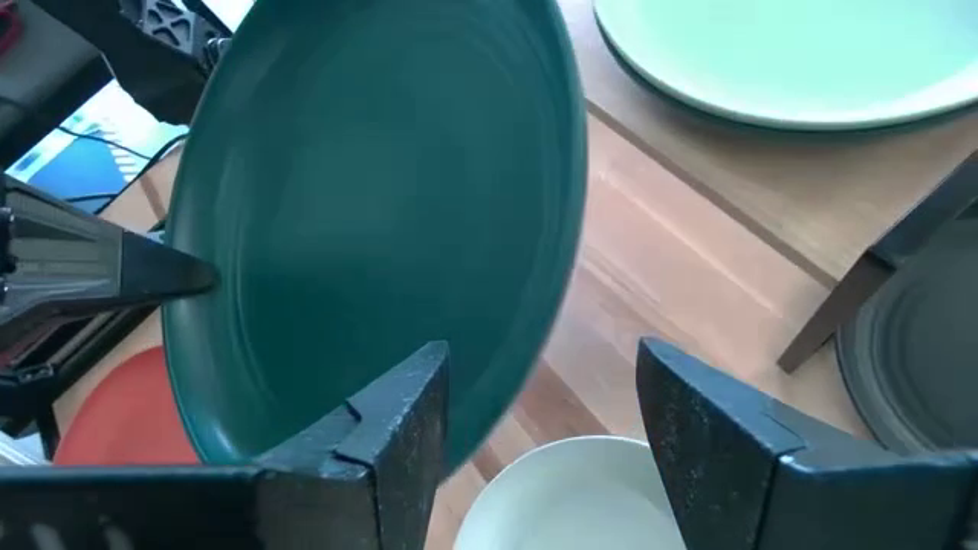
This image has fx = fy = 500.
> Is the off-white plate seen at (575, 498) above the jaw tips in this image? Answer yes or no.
No.
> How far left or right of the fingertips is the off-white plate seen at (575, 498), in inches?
Approximately 1.6 in right.
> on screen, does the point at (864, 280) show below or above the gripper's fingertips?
The point at (864, 280) appears above the gripper's fingertips in the picture.
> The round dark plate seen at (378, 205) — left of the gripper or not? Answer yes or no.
yes
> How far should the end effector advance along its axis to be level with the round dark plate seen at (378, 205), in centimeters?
8.4 cm along the approach axis.
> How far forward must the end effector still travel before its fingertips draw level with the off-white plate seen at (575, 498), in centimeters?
About 15.7 cm along the axis.
